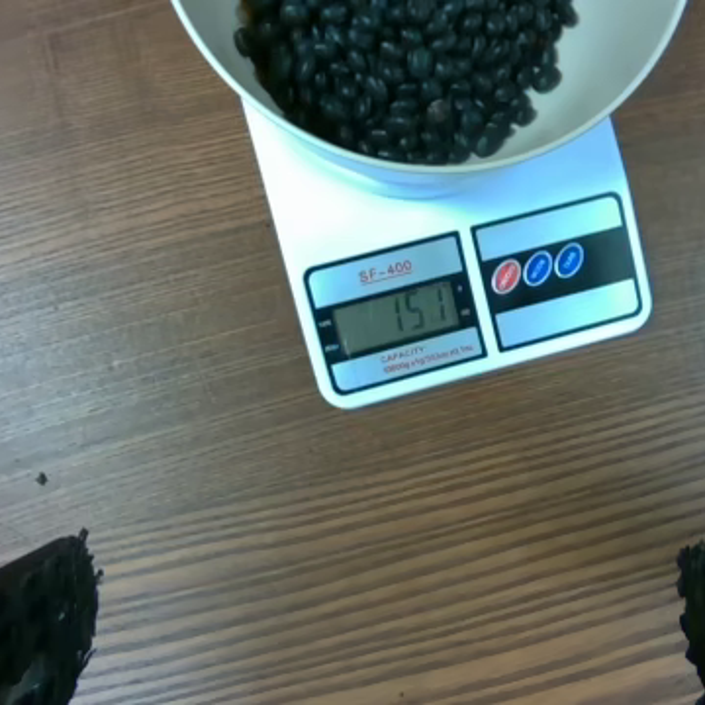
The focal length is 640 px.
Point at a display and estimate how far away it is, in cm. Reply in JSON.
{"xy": [392, 320], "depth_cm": 27.1}
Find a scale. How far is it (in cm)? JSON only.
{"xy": [453, 284], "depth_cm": 27.2}
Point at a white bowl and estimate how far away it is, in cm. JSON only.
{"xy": [610, 49], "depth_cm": 21.9}
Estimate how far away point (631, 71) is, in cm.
19.7
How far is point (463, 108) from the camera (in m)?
0.239
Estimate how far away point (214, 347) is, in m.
0.282
